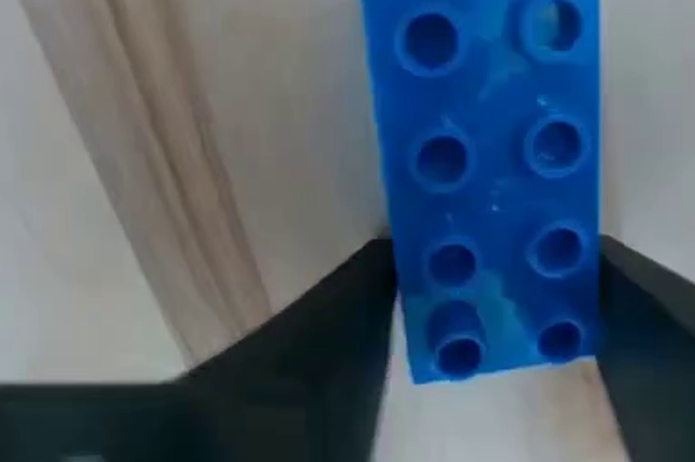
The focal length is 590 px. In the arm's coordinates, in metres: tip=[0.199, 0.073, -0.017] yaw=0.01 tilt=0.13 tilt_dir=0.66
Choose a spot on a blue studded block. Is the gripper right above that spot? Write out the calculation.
Blue studded block: pixel (487, 144)
Spot straight below the gripper: (486, 262)
Error right in the picture ~ -0.004 m
Error up in the picture ~ 0.027 m
Picture right, in the arm's axes = (cos(yaw), sin(yaw)) = (cos(0.01), sin(0.01)) = (1.000, 0.010)
Picture up, in the arm's axes = (-sin(yaw), cos(yaw)) = (-0.010, 1.000)
Move = error right * picture right + error up * picture up = -0.004 * (1.000, 0.010) + 0.027 * (-0.010, 1.000) = (-0.004, 0.027) m
New position = tip + move = (0.199, 0.073) + (-0.004, 0.027) = (0.195, 0.100) m
Distance to move = sqrt((-0.004)**2 + 0.027**2) = 0.027 m
Lined up (within 0.02 m)? 0.027 >= 0.02, so no
